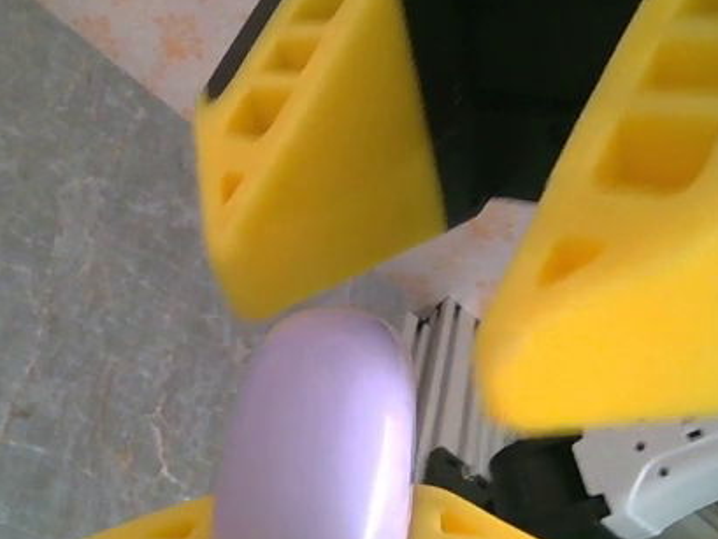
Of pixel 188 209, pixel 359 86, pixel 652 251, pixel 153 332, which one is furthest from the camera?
pixel 188 209

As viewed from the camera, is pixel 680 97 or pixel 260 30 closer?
pixel 680 97

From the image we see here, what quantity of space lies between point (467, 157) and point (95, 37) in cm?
64.9

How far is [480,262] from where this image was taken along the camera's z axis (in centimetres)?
74.3

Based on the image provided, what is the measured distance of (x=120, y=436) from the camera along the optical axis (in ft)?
1.332

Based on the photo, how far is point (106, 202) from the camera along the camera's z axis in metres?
0.519

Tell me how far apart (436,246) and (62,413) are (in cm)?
44.9

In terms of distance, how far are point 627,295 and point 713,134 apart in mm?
20

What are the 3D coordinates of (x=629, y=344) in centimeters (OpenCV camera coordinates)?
(2.8, 0.8, 7.4)

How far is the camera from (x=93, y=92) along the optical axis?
592 millimetres

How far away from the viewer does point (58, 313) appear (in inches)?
16.96

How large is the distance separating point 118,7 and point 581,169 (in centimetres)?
69.6

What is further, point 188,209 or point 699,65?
point 188,209

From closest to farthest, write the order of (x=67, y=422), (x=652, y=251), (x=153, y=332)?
1. (x=652, y=251)
2. (x=67, y=422)
3. (x=153, y=332)

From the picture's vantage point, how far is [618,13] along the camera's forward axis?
0.409 feet

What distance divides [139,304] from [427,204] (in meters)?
0.379

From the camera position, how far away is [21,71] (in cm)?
54.7

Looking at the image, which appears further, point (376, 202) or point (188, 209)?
point (188, 209)

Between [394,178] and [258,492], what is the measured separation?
7.8cm

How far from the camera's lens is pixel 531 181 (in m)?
0.156

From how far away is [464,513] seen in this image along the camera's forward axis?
81 millimetres

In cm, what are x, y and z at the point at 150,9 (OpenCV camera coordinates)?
(-20.6, -25.6, 66.5)

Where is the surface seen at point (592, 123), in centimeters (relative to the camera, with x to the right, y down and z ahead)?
(2.6, -1.6, 8.0)
